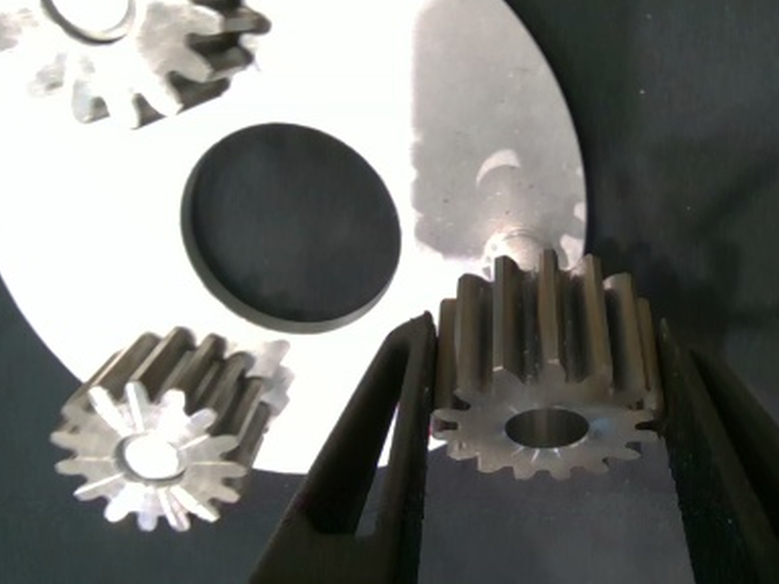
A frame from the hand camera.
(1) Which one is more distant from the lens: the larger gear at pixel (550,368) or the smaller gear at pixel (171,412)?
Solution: the smaller gear
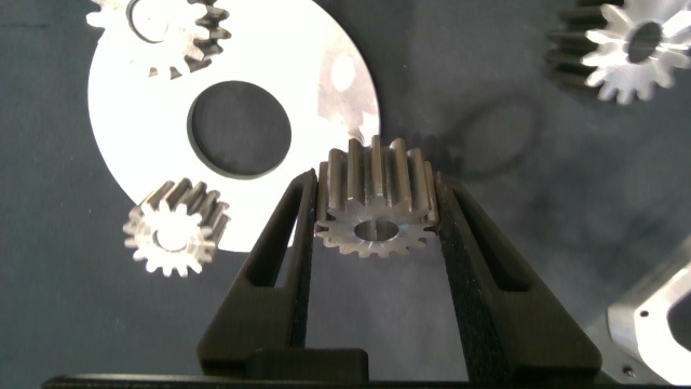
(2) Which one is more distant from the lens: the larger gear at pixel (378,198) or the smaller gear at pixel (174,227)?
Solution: the smaller gear
